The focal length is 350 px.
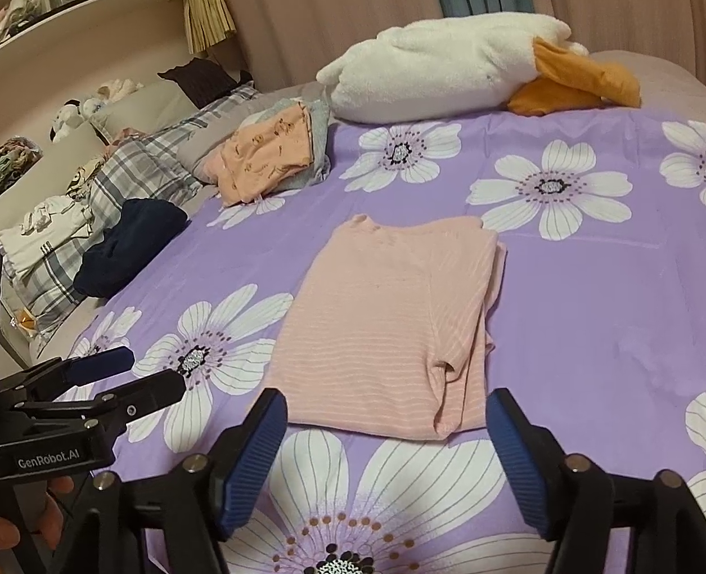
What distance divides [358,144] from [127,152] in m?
0.81

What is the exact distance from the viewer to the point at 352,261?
35.2 centimetres

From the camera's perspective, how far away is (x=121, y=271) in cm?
65.2

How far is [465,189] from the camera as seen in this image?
467 mm

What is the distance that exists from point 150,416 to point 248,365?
0.462 ft

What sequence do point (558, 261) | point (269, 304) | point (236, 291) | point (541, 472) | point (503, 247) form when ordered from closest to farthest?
point (541, 472) < point (558, 261) < point (503, 247) < point (269, 304) < point (236, 291)

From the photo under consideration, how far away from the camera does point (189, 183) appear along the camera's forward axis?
3.346 feet

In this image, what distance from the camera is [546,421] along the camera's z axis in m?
0.20

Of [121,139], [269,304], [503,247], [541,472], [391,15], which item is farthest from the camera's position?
[391,15]

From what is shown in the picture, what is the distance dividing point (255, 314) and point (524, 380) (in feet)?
0.99

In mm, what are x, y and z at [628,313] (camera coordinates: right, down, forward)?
(234, 20, 227)

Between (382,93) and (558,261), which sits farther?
(382,93)

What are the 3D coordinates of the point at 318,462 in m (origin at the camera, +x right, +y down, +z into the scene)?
(-0.028, 0.129, 0.232)

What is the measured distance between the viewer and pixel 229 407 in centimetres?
30.2

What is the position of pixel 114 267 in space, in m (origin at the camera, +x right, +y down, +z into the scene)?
(-0.539, -0.052, 0.642)

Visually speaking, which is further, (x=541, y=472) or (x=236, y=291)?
(x=236, y=291)

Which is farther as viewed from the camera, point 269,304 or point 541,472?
point 269,304

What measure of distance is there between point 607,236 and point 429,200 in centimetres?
24.9

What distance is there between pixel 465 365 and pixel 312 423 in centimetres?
12.3

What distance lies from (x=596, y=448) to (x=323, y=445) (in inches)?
7.76

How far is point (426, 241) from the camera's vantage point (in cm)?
35.4

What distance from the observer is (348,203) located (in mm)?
546

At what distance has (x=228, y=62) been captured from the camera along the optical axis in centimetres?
144.6
